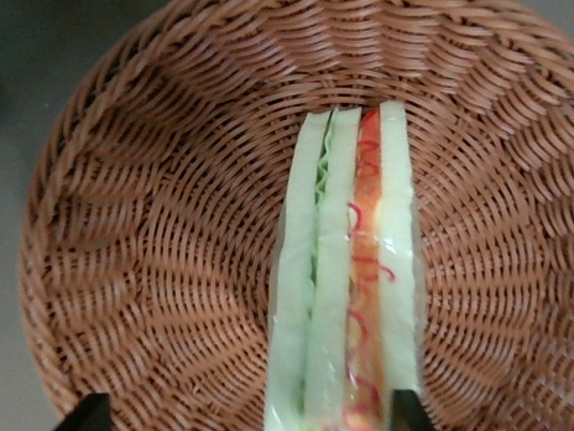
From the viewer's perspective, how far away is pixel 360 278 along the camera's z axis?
0.168 metres

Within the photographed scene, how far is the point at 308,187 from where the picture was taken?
0.638 ft

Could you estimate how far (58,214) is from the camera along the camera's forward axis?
22.1 cm

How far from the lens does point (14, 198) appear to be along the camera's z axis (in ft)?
0.925

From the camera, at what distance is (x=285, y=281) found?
176 mm

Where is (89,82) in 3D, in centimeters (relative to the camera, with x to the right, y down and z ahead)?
(-7.9, -5.3, 20.1)

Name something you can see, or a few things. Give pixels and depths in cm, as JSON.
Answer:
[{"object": "basket", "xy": [141, 181], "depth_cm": 24.5}, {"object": "sandwich", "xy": [345, 305], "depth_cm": 16.6}]

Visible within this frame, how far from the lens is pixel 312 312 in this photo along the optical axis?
167 millimetres

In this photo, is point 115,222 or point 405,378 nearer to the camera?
point 405,378

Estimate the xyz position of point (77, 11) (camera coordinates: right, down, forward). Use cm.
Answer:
(-10.8, -10.5, 25.8)

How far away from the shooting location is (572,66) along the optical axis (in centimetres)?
18.4

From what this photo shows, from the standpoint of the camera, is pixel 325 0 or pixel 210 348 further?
pixel 210 348

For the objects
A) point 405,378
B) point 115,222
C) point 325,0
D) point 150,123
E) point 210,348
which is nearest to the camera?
point 405,378

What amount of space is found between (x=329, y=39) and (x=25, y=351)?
0.255 meters

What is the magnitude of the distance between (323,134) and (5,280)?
212 mm

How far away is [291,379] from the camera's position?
16.1 cm

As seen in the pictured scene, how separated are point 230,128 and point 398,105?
0.084 m

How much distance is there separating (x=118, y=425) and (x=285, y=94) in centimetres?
18.7
